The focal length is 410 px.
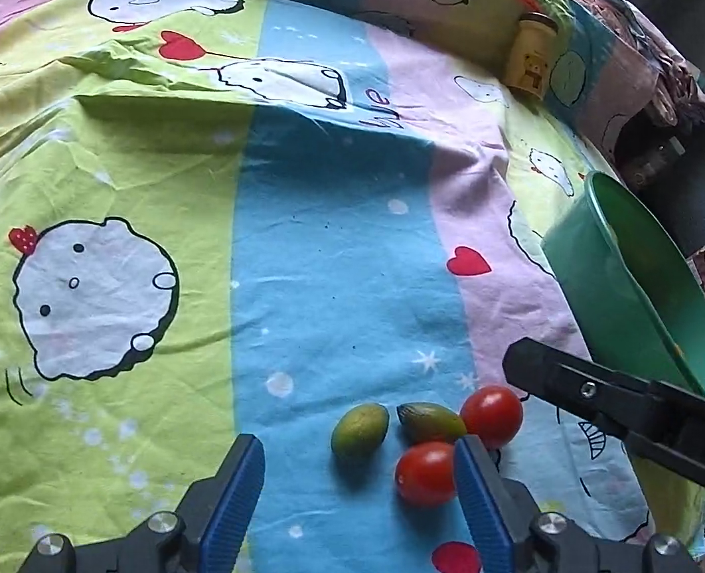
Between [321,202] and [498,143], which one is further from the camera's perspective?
[498,143]

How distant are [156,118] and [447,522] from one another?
0.233m

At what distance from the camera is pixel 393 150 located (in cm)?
23.8

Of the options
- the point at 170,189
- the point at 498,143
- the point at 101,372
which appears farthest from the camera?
the point at 498,143

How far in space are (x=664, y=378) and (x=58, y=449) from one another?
10.57 inches

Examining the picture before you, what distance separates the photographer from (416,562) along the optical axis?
128 millimetres

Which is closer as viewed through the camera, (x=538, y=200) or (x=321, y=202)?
(x=321, y=202)

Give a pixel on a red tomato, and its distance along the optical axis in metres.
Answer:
(425,473), 0.131 metres

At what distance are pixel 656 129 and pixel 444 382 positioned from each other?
0.807 metres

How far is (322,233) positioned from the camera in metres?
0.209

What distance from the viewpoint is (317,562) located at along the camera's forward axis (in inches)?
4.62

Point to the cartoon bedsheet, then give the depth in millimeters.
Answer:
(112, 133), 168 millimeters

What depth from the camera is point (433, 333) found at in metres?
0.196

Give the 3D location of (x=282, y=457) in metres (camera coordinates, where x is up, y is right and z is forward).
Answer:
(-0.061, -0.026, 0.137)

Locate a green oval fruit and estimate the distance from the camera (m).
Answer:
(359, 429), 0.138 m

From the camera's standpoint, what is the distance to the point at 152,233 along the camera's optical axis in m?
0.165

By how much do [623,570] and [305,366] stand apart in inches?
5.30

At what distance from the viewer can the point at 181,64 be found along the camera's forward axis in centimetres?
23.9

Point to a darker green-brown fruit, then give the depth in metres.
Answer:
(431, 421), 0.152 metres

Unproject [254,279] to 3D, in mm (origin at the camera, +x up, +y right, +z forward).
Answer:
(4, -43, 177)

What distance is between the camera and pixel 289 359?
6.38 inches
